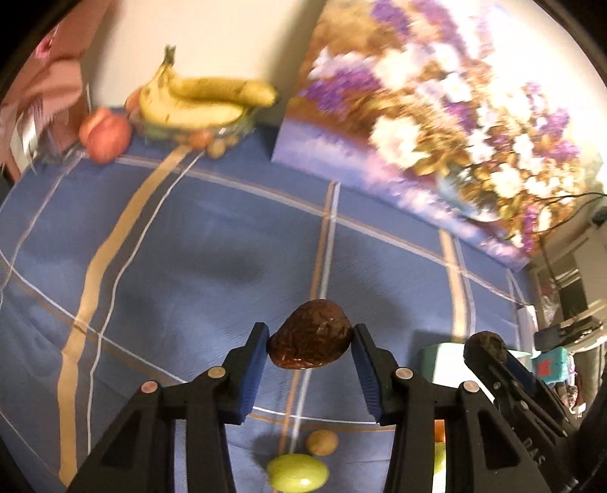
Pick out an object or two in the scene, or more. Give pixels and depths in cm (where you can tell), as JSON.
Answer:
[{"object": "rounded dark brown fruit", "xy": [309, 341], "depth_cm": 10.6}, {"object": "flower painting", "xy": [436, 113], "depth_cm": 21.2}, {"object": "apple", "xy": [105, 133]}, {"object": "blue checked cloth", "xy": [189, 265], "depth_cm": 20.3}, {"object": "small yellow-brown fruit", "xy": [322, 442], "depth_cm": 15.3}]

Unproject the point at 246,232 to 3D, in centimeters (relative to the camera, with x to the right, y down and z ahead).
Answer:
(-6.3, -3.5, 23.5)

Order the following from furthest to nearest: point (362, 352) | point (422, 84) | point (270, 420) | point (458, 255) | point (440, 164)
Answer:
point (458, 255) > point (440, 164) > point (422, 84) > point (270, 420) > point (362, 352)

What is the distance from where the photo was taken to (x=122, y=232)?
7.54 inches

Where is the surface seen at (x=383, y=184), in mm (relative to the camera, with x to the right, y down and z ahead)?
(109, -116, 304)

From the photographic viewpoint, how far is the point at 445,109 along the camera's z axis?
0.667 feet

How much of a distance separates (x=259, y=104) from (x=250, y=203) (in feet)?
0.44

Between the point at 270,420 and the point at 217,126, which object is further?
the point at 217,126

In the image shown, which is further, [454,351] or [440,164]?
[440,164]

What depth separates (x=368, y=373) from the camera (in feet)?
0.27

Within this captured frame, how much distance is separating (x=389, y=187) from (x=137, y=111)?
384 mm

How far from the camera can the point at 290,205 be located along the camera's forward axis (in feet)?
0.88

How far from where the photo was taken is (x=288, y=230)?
252mm

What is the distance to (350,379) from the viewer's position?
20.1cm

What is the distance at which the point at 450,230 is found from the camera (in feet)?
1.12

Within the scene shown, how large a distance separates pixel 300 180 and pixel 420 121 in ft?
0.58

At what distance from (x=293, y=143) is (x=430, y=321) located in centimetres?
28.4

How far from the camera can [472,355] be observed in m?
0.12
